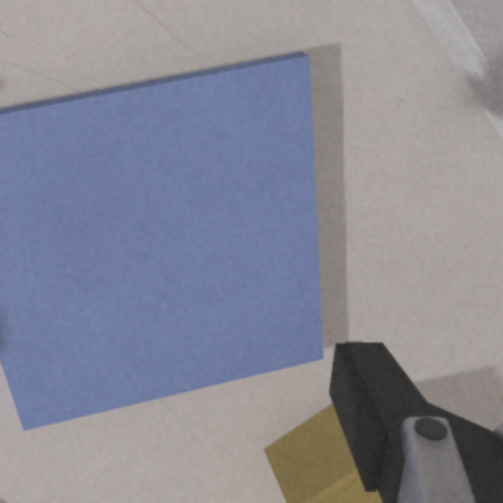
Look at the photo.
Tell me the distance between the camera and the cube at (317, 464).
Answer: Approximately 23.6 cm.
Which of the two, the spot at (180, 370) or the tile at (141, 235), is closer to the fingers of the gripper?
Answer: The tile at (141, 235).
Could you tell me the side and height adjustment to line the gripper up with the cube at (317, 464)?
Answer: 5.3 cm right, 9.3 cm down.
